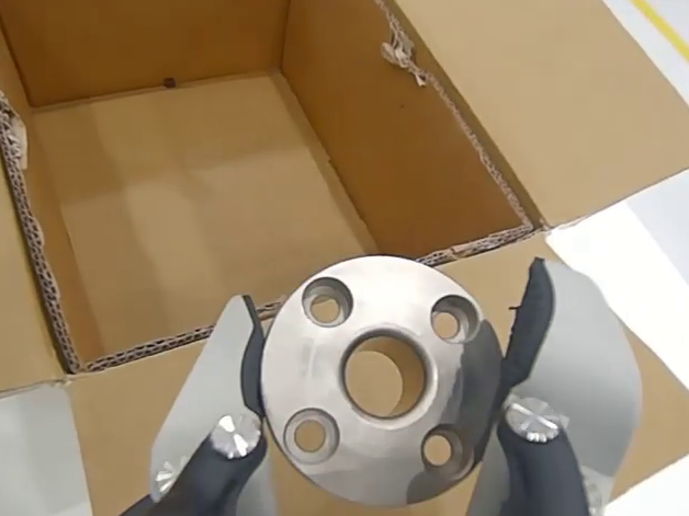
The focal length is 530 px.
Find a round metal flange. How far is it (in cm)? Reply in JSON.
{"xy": [396, 454], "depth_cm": 11.4}
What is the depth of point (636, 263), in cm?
49.4
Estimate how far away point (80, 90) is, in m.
0.421
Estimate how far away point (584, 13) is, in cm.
31.8
